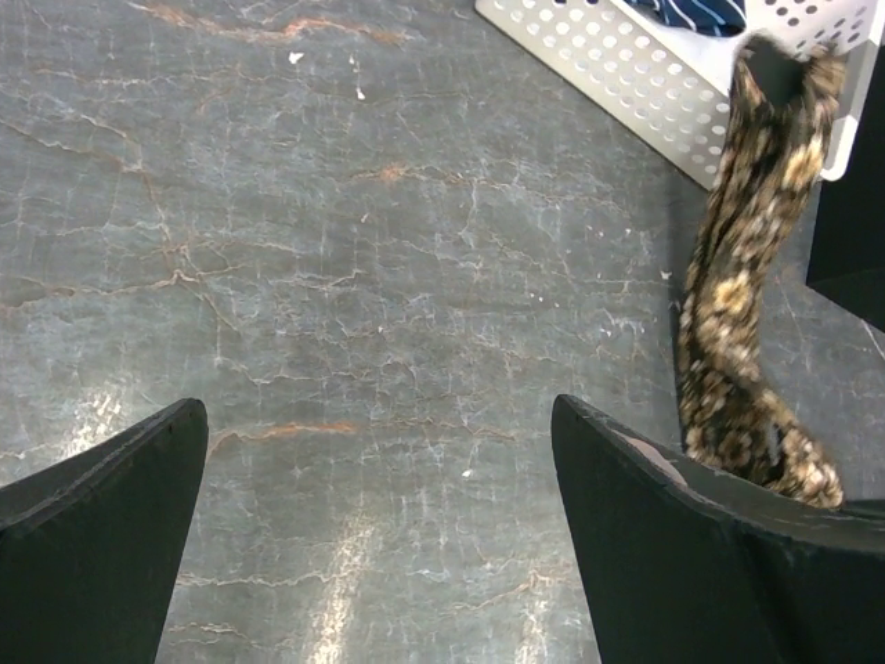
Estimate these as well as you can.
How far in front of the tool tip does the white basket seen at <649, 68> sit along the approach axis, ignoring sideways offset? I need it in cm.
32 cm ahead.
is the white basket seen at <649, 68> on the gripper's right side
(Y/N)
Y
